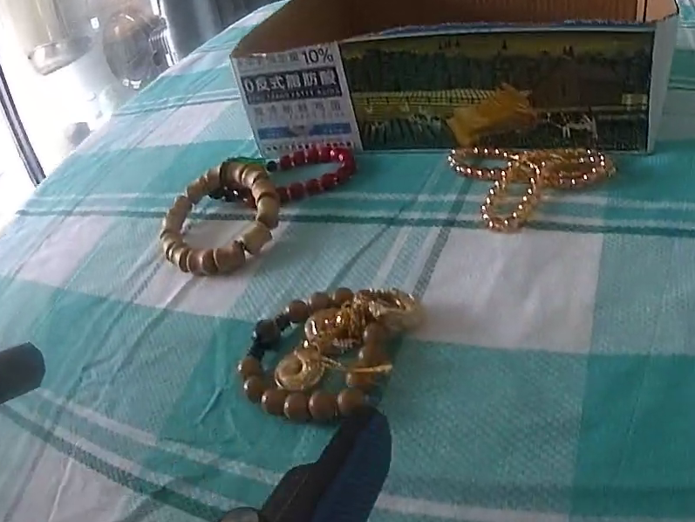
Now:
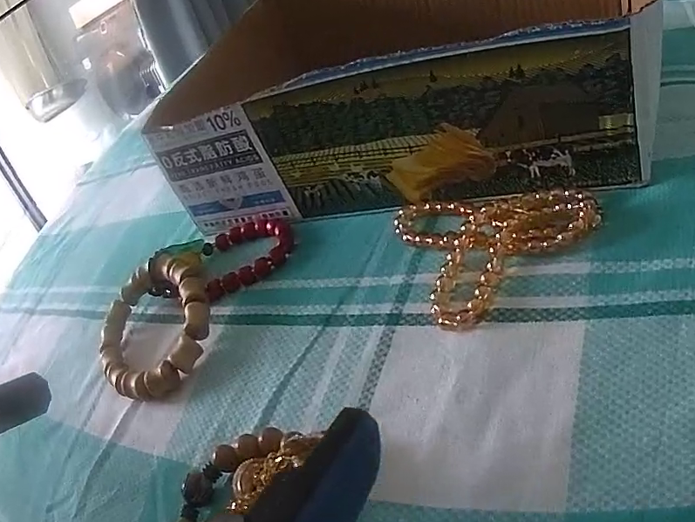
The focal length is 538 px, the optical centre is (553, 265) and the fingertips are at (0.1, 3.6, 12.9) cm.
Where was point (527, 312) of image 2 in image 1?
[558, 224]
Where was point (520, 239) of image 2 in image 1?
[553, 177]
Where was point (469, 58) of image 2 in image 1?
[534, 35]
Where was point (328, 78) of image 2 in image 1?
[420, 33]
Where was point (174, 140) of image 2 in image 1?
[263, 67]
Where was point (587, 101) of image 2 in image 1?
[615, 81]
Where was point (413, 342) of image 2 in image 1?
[466, 239]
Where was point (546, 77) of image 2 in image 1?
[589, 58]
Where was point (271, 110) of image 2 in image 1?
[364, 52]
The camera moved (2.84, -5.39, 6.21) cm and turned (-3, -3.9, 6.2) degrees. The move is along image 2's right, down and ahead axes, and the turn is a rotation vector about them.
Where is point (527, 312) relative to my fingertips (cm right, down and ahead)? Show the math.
In image 1: (558, 224)
Lens distortion: small
With the camera's turn undone = (558, 224) rotated by (3, 3.9, -6.2) degrees = (589, 193)
Disparity in y = 193 − 312 = -119 px
Pixels from centre = 193 − 265 = -72 px
Depth = (focal length × move down − pixels from centre × move ahead) / disparity = (538 × (-5.39) − (-72) × 6.21) / (-119) = (-2899.82 − (-447.12)) / (-119) = -2452.7 / (-119) = 20.6 cm
Right of the camera = (x − centre x) × depth / focal length = (527 − 553) × 20.6 / 538 = -1.0 cm
Down from the camera = (y − centre y) × depth / focal length = (312 − 265) × 20.6 / 538 = 1.8 cm
Offset = (right, down, depth) − fingertips = (-1.0, 1.8, 20.6) − (0.1, 3.6, 12.9) = (-1.1, -1.8, 7.7) cm
Is that point where the fingertips would close? no
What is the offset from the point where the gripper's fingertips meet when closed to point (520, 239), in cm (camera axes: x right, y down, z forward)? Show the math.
In image 1: (553, 177)
Lens distortion: small
With the camera's turn undone = (553, 177) rotated by (3, 3.9, -6.2) degrees = (579, 146)
Disparity in y = 146 − 239 = -93 px
Pixels from centre = 146 − 265 = -119 px
Depth = (focal length × move down − pixels from centre × move ahead) / disparity = (538 × (-5.39) − (-119) × 6.21) / (-93) = (-2899.82 − (-738.99)) / (-93) = -2160.83 / (-93) = 23.2 cm
Right of the camera = (x − centre x) × depth / focal length = (520 − 553) × 23.2 / 538 = -1.4 cm
Down from the camera = (y − centre y) × depth / focal length = (239 − 265) × 23.2 / 538 = -1.1 cm
Offset = (right, down, depth) − fingertips = (-1.4, -1.1, 23.2) − (0.1, 3.6, 12.9) = (-1.5, -4.7, 10.3) cm
Is that point where the fingertips would close? no
